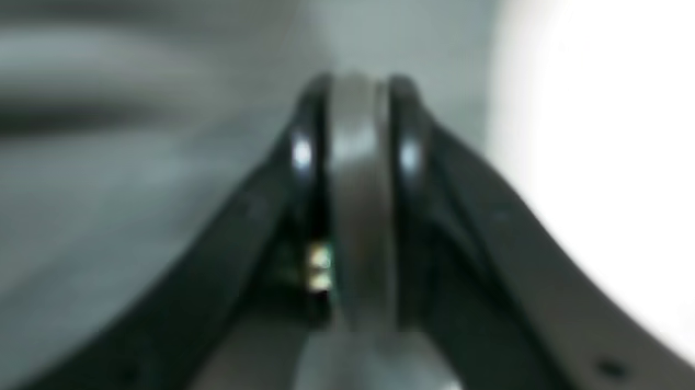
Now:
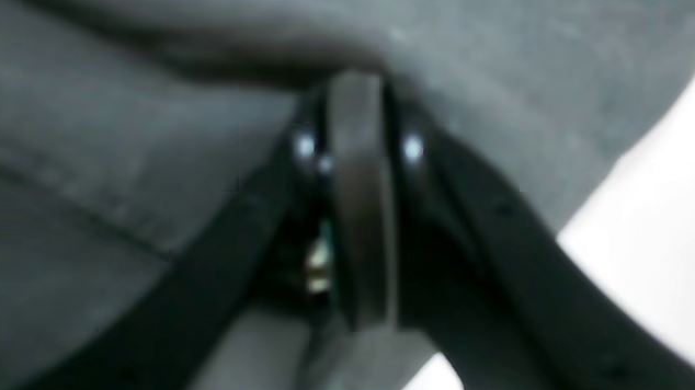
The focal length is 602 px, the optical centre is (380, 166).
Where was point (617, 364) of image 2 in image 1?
on the gripper
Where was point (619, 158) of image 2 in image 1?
out of view
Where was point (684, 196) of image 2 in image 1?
out of view
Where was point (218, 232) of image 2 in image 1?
on the gripper
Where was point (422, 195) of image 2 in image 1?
on the gripper
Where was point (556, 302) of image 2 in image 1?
on the gripper
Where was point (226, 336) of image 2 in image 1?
on the gripper
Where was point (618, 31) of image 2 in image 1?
out of view
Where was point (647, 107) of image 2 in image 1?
out of view
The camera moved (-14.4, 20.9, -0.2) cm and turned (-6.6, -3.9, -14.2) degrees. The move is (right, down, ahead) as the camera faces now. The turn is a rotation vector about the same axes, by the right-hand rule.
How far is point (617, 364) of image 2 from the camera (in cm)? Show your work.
Match in image 1: it moves with the camera, so can't triangulate
Depth ≈ 5.8 cm
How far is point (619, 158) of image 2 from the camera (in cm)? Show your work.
Match in image 1: out of view, so can't triangulate
Depth ≈ 13.5 cm
